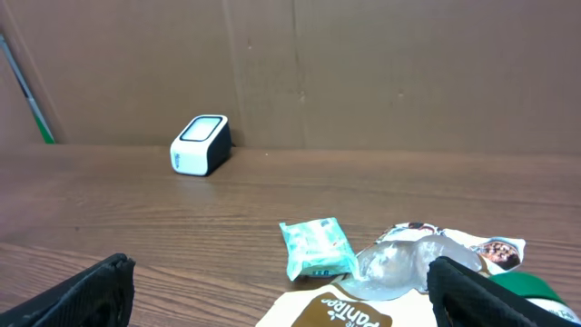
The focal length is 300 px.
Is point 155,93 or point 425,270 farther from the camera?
point 155,93

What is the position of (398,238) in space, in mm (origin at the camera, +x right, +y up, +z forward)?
(120, -83, 321)

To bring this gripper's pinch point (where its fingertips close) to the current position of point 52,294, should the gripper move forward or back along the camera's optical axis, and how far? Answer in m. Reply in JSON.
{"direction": "back", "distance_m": 0.028}

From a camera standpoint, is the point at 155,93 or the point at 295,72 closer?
the point at 295,72

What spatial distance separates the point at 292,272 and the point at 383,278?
0.290ft

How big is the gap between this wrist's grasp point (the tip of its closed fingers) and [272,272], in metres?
0.26

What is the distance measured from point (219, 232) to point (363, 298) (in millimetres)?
232

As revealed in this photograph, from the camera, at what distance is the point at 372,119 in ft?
1.95

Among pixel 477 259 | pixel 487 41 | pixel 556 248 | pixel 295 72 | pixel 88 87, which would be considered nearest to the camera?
pixel 477 259

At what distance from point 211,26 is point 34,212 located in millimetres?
481

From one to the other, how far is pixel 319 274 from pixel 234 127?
0.47 m

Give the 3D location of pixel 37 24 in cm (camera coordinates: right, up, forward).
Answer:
(-64.7, 35.7, 75.6)

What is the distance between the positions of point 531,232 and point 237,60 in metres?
0.57

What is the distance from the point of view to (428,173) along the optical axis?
513 millimetres

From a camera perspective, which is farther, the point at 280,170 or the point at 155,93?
the point at 155,93

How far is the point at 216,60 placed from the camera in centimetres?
63.6

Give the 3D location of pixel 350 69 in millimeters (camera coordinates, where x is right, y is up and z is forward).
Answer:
(120, 177, 563)

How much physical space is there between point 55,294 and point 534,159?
67.1 cm

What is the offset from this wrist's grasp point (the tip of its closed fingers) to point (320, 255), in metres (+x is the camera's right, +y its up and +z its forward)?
(0.034, -0.062, 0.210)

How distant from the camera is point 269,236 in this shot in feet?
1.31

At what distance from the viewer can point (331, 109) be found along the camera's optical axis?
1.996ft

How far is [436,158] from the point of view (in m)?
0.56

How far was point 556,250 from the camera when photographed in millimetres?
330

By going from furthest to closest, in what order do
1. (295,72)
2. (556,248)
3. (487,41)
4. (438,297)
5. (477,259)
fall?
(295,72) → (487,41) → (556,248) → (477,259) → (438,297)

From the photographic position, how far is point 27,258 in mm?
403

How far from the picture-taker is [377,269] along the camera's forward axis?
0.969 feet

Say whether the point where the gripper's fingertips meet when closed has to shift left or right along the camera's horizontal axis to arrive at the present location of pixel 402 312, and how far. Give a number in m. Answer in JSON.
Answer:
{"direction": "right", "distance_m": 0.089}
